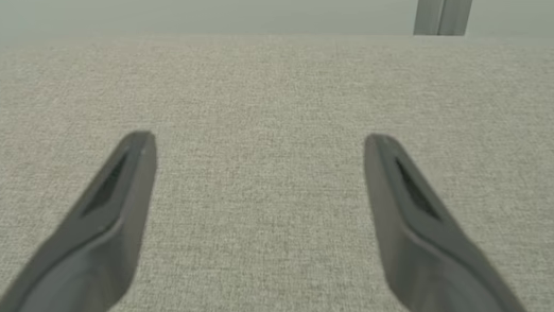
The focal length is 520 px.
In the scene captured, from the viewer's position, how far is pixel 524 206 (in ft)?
0.913

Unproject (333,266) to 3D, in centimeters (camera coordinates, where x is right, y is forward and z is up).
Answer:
(2.6, 24.8, -5.1)

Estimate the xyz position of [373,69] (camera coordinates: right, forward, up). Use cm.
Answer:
(7.5, 40.8, 6.8)

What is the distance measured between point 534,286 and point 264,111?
18.6cm

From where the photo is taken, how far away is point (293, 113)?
1.148 feet

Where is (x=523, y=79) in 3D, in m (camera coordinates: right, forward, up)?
(0.182, 0.392, 0.057)

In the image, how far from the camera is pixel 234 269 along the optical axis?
24.7 centimetres

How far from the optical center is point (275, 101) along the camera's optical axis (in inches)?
14.25

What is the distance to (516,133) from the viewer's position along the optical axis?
331 mm

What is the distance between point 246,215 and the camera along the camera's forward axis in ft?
0.893

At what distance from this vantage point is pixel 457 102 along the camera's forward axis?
1.188 ft

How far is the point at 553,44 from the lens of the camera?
46.3 centimetres

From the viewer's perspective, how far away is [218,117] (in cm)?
34.7

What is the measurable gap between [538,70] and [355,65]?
0.454 feet

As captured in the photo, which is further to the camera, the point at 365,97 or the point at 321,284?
the point at 365,97

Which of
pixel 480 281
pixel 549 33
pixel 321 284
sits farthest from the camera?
pixel 549 33

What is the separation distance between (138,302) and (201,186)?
7.9 centimetres

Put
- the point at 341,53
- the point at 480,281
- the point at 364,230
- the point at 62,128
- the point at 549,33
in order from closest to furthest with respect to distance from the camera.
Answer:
the point at 480,281 → the point at 364,230 → the point at 62,128 → the point at 341,53 → the point at 549,33

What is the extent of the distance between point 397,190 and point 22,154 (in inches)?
11.41

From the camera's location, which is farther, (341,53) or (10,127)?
(341,53)

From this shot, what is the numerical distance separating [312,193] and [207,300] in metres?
0.085

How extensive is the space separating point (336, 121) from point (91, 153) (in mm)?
158

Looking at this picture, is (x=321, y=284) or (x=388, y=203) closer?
(x=388, y=203)
